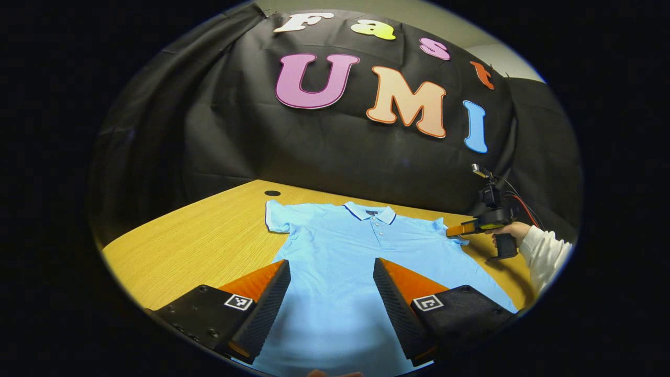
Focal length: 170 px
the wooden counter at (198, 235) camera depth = 22.2cm
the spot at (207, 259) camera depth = 17.9cm
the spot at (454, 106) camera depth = 48.6cm
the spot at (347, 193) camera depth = 63.1cm
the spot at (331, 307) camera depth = 15.9cm
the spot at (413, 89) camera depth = 48.5cm
